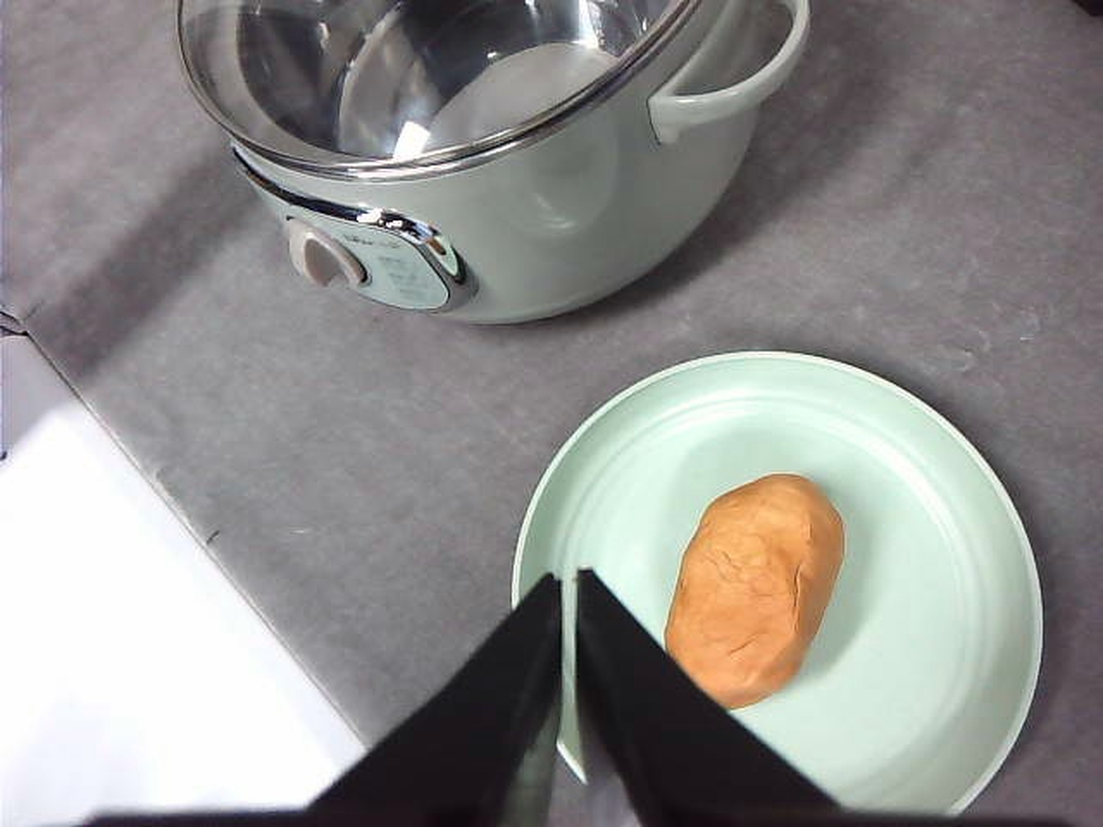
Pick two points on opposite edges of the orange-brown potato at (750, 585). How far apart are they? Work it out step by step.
Physical size ~ 5.4 cm
Edge pixels: (685, 554), (823, 620)
Size in the image = sqrt((823 - 685)**2 + (620 - 554)**2) = 153 px
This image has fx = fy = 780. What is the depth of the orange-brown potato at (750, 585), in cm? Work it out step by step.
Distance = focal length * physical size / size in the image = 780 * 5.4 / 153 = 27.5 cm
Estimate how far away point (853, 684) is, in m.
0.30
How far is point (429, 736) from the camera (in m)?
0.08
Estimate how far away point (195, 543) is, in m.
0.41
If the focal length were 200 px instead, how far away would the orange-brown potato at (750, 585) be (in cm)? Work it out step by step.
Distance = focal length * physical size / size in the image = 200 * 5.4 / 153 = 7.1 cm
